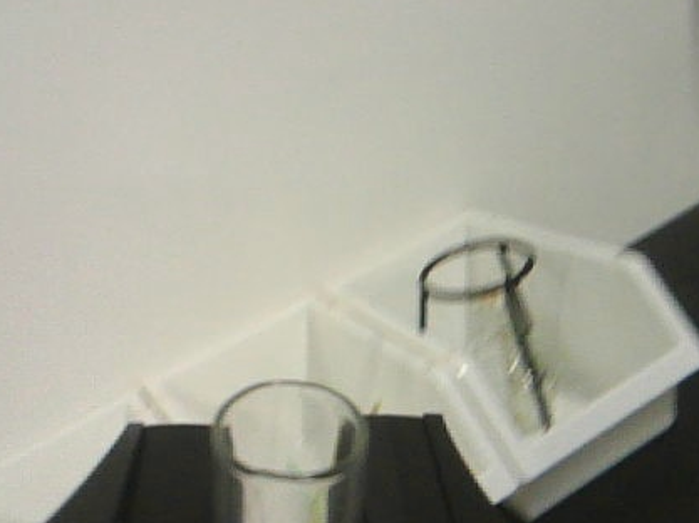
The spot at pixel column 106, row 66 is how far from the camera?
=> 55.7 cm
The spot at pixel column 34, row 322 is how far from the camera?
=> 56.9 cm
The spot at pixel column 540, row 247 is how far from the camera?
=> 64.1 cm
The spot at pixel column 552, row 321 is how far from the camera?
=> 65.3 cm
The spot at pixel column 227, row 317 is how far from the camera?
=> 65.0 cm
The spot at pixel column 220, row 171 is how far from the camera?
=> 61.9 cm
